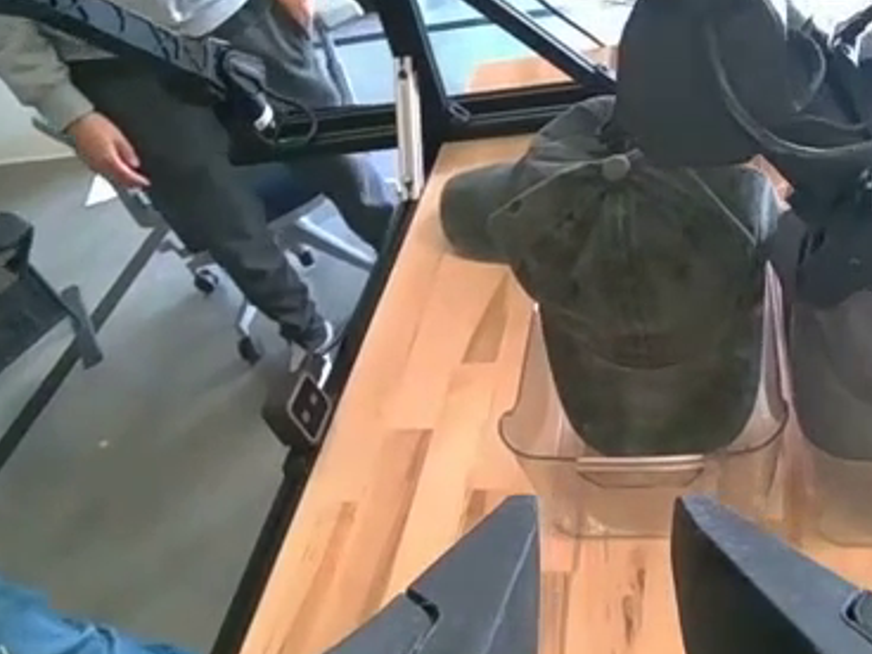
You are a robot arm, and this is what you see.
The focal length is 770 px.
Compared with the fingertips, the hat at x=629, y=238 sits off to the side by 4 centimeters right.
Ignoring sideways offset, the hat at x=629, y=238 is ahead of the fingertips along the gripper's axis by 36 centimeters.
